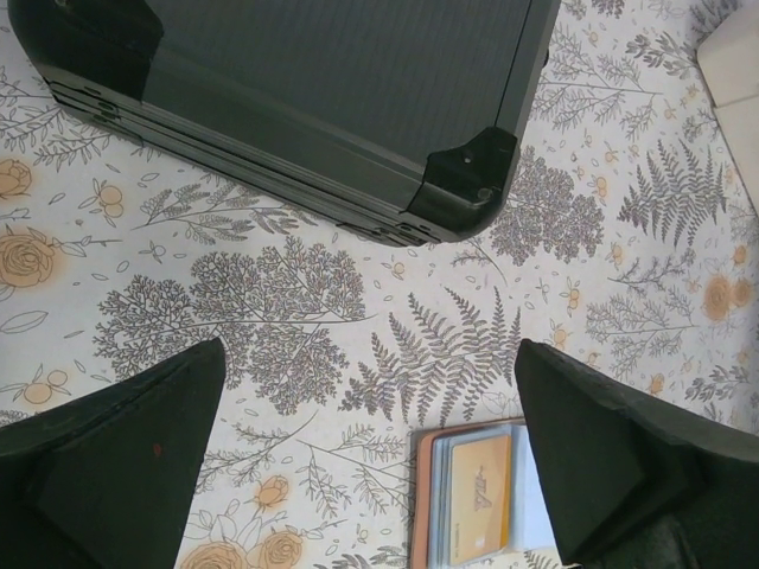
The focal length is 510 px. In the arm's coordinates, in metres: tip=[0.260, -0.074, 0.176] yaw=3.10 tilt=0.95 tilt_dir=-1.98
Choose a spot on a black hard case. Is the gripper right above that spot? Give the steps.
Black hard case: at (348, 101)
Going straight down, the gripper lands at: (249, 318)
Error right in the image ≈ 0.015 m
Error up in the image ≈ 0.094 m
Image right, in the arm's axes = (cos(yaw), sin(yaw)) = (cos(3.10), sin(3.10)) = (-0.999, 0.042)
Image up, in the arm's axes = (-sin(yaw), cos(yaw)) = (-0.042, -0.999)
Move = error right × image right + error up × image up = 0.015 × (-0.999, 0.042) + 0.094 × (-0.042, -0.999) = (-0.019, -0.093) m
Goal = tip + move = (0.260, -0.074) + (-0.019, -0.093) = (0.241, -0.167) m
Length of the move = √((-0.019)² + (-0.093)²) = 0.095 m
Lined up (within 0.02 m)? 0.095 ≥ 0.02, so no
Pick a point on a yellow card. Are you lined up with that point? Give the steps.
Yellow card: at (480, 456)
Going straight down, the gripper lands at: (249, 318)
Error right in the image ≈ 0.160 m
Error up in the image ≈ -0.102 m
Image right, in the arm's axes = (cos(yaw), sin(yaw)) = (cos(3.10), sin(3.10)) = (-0.999, 0.042)
Image up, in the arm's axes = (-sin(yaw), cos(yaw)) = (-0.042, -0.999)
Move = error right × image right + error up × image up = 0.160 × (-0.999, 0.042) + (-0.102) × (-0.042, -0.999) = (-0.156, 0.109) m
Goal = tip + move = (0.260, -0.074) + (-0.156, 0.109) = (0.104, 0.035) m
Length of the move = √((-0.156)² + 0.109²) = 0.190 m
Lined up (within 0.02 m)? 0.190 ≥ 0.02, so no
